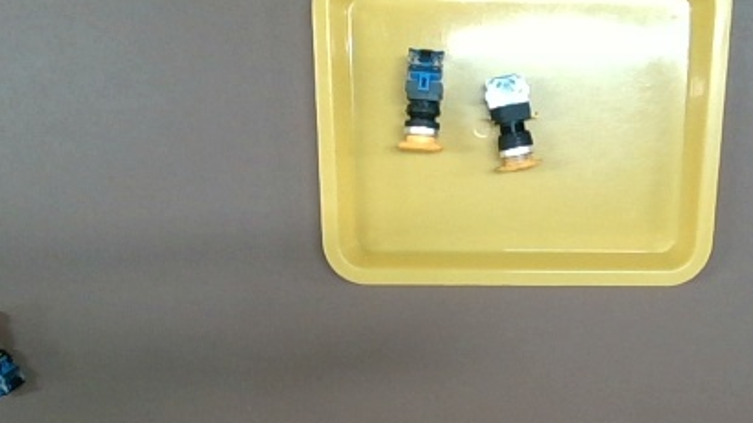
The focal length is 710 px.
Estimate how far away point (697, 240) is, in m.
0.607
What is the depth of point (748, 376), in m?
0.652
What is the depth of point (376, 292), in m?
0.646
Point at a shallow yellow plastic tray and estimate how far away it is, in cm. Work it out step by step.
Position in the image: (614, 41)
Edge pixels: (317, 121), (720, 121)
Span in pixels = 720 - 317 = 403 px
Actual span ≈ 33.3 cm
Depth = focal length * actual span / span in pixels = 710 * 33.3 / 403 = 58.7 cm
